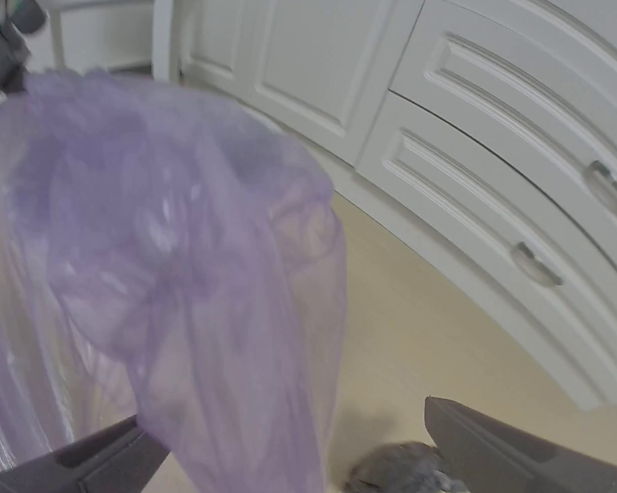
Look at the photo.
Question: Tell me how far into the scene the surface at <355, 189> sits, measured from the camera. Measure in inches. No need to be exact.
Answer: 23 in.

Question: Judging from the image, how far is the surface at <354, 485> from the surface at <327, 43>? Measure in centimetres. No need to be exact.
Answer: 68 cm.

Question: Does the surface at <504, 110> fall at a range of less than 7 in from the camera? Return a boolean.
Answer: False

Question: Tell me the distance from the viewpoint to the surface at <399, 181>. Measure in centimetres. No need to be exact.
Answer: 50 cm.

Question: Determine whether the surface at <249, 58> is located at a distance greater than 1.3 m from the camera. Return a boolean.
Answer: False

